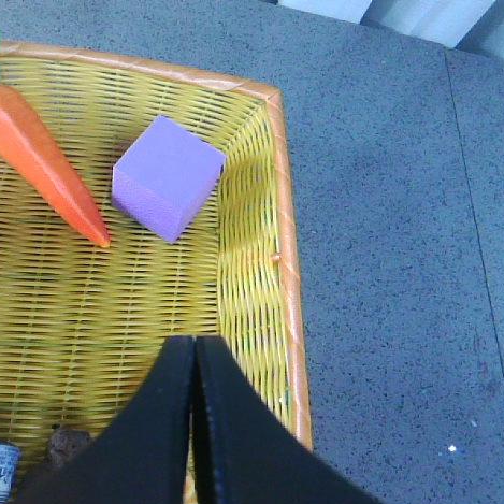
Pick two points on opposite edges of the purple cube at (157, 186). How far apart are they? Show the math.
Real span ~ 7.8 cm
Endpoints: (135, 220), (193, 133)
Span in pixels = sqrt((193 - 135)**2 + (220 - 133)**2) = 105 px
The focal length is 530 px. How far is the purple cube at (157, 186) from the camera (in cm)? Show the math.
Distance = focal length * real span / span in pixels = 530 * 7.8 / 105 = 39.4 cm
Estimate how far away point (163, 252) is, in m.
0.416
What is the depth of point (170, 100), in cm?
42.6
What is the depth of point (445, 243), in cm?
49.0
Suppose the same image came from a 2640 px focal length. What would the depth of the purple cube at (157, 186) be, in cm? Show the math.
Distance = focal length * real span / span in pixels = 2640 * 7.8 / 105 = 196.1 cm
